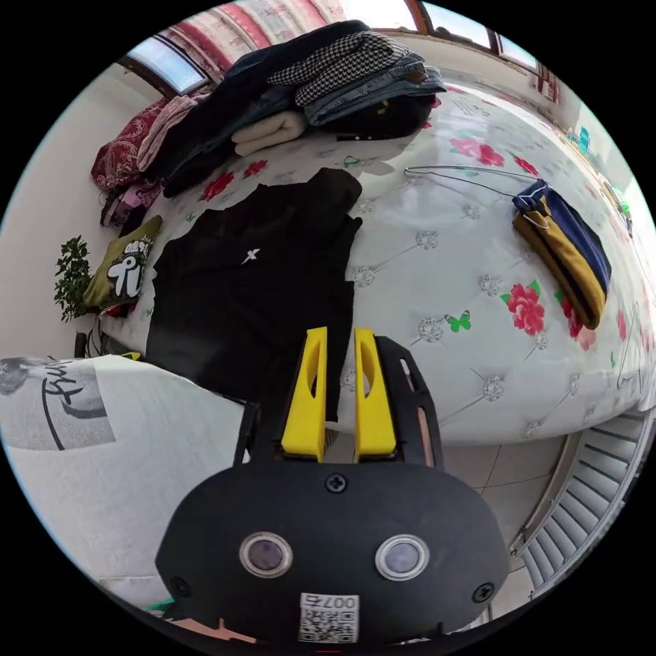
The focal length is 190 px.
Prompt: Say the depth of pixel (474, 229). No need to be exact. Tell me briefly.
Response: Approximately 22 cm.

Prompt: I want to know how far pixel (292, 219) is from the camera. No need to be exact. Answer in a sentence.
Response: Its depth is about 30 cm.

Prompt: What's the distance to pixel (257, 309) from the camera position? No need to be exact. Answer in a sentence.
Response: It's roughly 29 cm from the lens.

